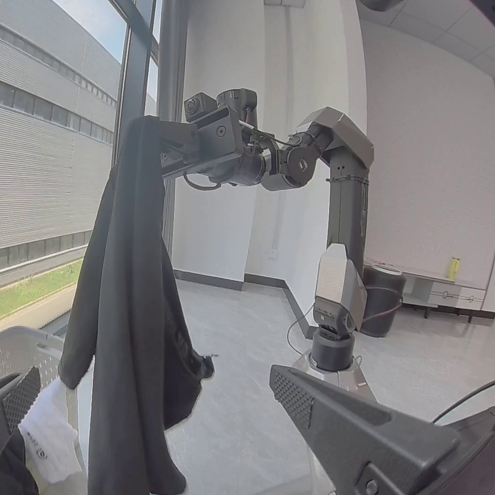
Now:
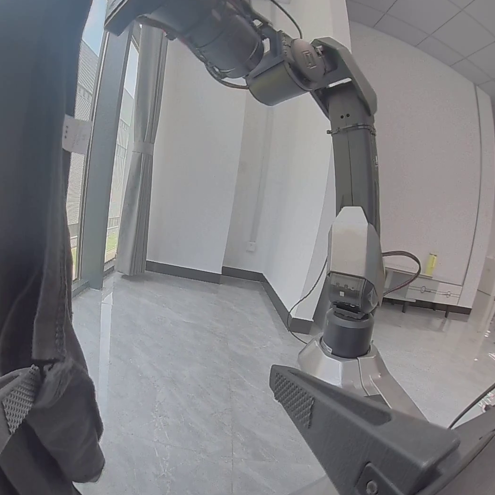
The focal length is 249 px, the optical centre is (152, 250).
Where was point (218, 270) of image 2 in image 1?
[240, 278]
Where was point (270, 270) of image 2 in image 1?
[291, 278]
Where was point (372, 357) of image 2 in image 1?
[352, 372]
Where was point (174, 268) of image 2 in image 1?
[197, 276]
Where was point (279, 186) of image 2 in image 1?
[300, 195]
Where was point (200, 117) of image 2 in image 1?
hidden
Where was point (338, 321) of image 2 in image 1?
[321, 340]
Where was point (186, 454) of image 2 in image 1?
[200, 448]
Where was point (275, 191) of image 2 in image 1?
[296, 199]
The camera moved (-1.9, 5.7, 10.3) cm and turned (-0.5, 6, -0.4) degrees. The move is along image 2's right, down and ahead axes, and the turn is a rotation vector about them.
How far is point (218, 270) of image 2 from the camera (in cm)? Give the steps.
Same point in image 1: (240, 278)
Lens distortion: small
Without the rotation = (240, 278) rotated by (0.5, -6, 0.4) degrees = (211, 275)
Disparity in x = 211 − 218 = -7 px, too small to triangulate
Depth ≈ 200.0 cm
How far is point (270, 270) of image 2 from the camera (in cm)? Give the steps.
Same point in image 1: (291, 278)
Lens distortion: too large to triangulate
Depth ≈ 200.0 cm
